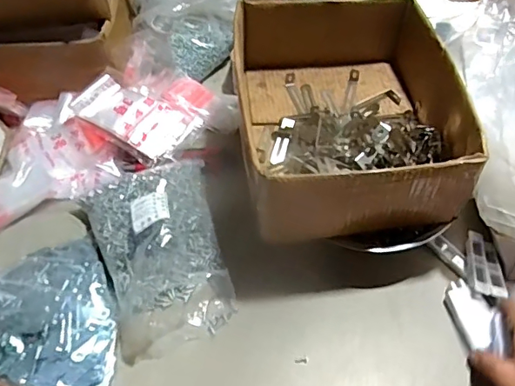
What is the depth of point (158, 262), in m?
0.556
